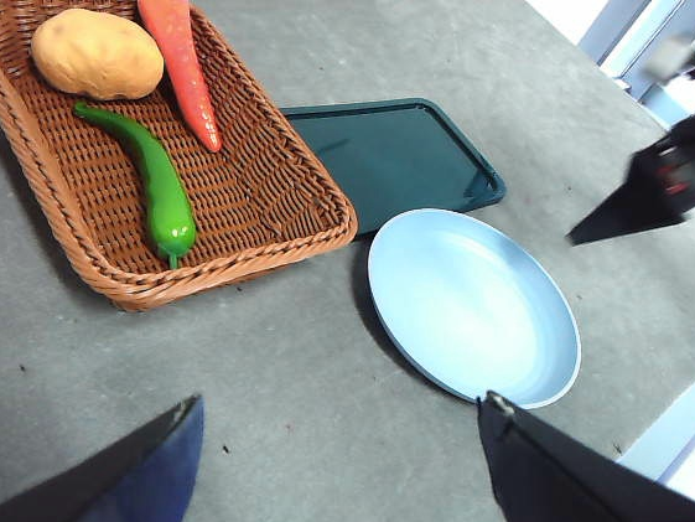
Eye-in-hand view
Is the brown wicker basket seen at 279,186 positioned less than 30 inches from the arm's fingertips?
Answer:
yes
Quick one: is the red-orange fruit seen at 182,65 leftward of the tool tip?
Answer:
yes
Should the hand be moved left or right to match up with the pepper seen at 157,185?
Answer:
left
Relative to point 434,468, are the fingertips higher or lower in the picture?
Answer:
higher
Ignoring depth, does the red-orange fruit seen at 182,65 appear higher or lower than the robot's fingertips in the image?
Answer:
higher
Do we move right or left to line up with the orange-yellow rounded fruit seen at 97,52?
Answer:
left
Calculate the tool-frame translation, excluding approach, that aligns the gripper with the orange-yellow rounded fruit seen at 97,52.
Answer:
17.8 centimeters to the left / 9.5 centimeters up
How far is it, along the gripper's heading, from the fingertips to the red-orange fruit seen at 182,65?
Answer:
roughly 37.0 centimeters
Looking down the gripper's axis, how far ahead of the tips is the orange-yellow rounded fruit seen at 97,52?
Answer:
roughly 33.0 centimeters
